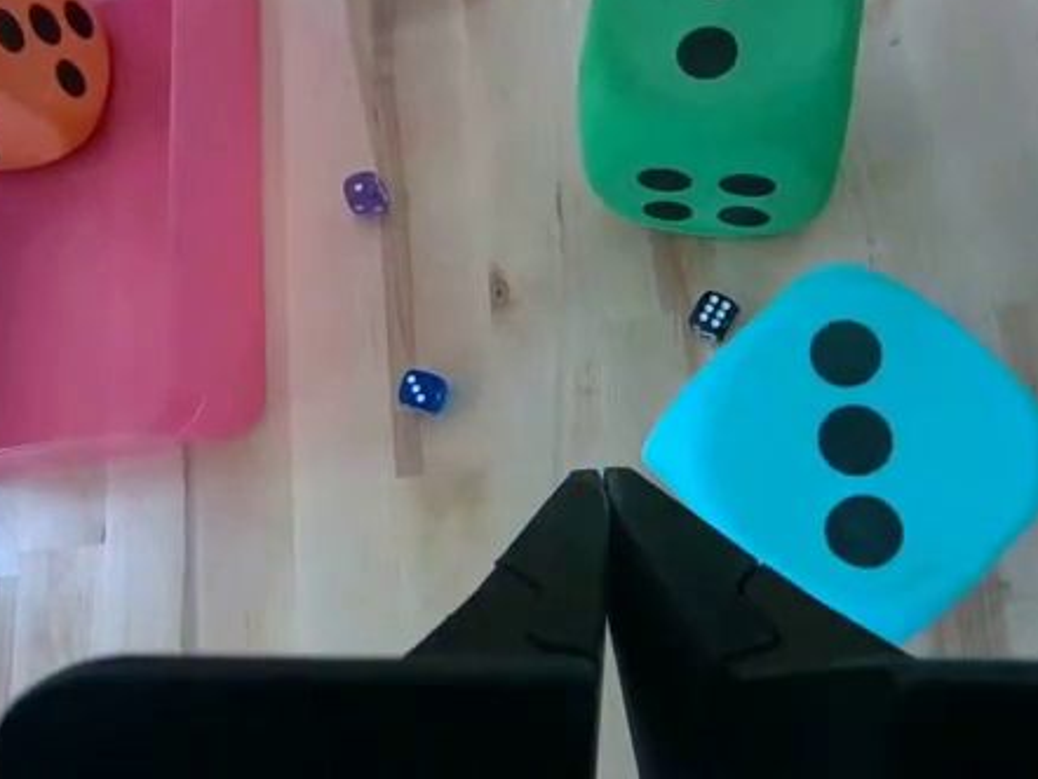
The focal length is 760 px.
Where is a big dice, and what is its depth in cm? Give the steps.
Location: (853, 446)
Edges: (733, 338), (994, 561)
Size in pixels = sqrt((994 - 733)**2 + (561 - 338)**2) = 343 px
Real size ~ 7.8 cm
Distance = focal length * real size / size in pixels = 760 * 7.8 / 343 = 17.3 cm
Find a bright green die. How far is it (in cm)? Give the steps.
Location: (719, 55)
Edges: (581, 85), (853, 85)
Size in pixels = 853 - 581 = 272 px
Real size ~ 7.6 cm
Distance = focal length * real size / size in pixels = 760 * 7.6 / 272 = 21.2 cm
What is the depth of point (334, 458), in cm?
29.8
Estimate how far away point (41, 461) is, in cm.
31.6
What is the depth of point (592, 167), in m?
0.240
